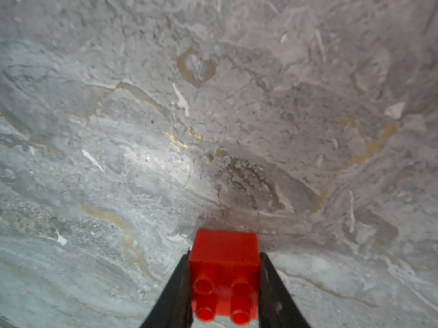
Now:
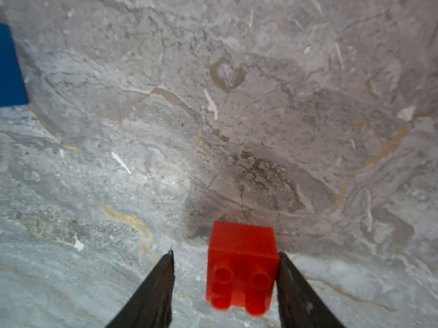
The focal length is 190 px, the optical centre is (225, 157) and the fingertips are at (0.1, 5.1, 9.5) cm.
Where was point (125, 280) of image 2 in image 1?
[110, 273]
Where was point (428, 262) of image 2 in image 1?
[412, 263]
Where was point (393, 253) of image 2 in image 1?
[376, 253]
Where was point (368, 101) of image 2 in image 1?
[352, 96]
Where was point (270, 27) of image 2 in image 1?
[241, 12]
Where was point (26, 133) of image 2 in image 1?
out of view
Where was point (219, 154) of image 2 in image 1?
[193, 153]
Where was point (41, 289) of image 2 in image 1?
[32, 278]
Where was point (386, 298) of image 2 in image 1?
[368, 295]
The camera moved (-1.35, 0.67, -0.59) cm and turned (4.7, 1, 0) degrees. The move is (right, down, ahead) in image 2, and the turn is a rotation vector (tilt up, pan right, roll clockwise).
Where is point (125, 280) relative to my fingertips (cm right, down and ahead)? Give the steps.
In image 1: (110, 273)
Lens distortion: small
Without the rotation = (110, 273) rotated by (-4.7, -1, 0) degrees = (99, 297)
Disparity in x = 99 − 125 = -26 px
Pixels from centre = 99 − 225 = -126 px
Depth = (focal length × move right − pixels from centre × move ahead) ÷ disparity = (190 × (-1.35) − (-126) × (-0.59)) ÷ (-26) = (-256.5 − 74.34) ÷ (-26) = -330.84 ÷ (-26) = 12.7 cm
Right of the camera ≈ -6.7 cm
Down from the camera ≈ 7.7 cm
From the fingertips = (right, down, depth) − fingertips = (-6.7, 7.7, 12.7) − (0.1, 5.1, 9.5) = (-6.8, 2.6, 3.2) cm
Between the fingers? no
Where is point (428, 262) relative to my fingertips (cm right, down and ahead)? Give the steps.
In image 1: (412, 263)
Lens distortion: small
Without the rotation = (412, 263) rotated by (-4.7, -1, 0) degrees = (415, 282)
Disparity in y = 282 − 262 = 20 px
Pixels from centre = 282 − 157 = 125 px
Depth = (focal length × move down − pixels from centre × move ahead) ÷ disparity = (190 × 0.67 − 125 × (-0.59)) ÷ 20 = (127.3 − (-73.75)) ÷ 20 = 201.05 ÷ 20 = 10.1 cm
Right of the camera ≈ 10.9 cm
Down from the camera ≈ 5.2 cm
From the fingertips = (right, down, depth) − fingertips = (10.9, 5.2, 10.1) − (0.1, 5.1, 9.5) = (10.8, 0.1, 0.6) cm
Between the fingers? no
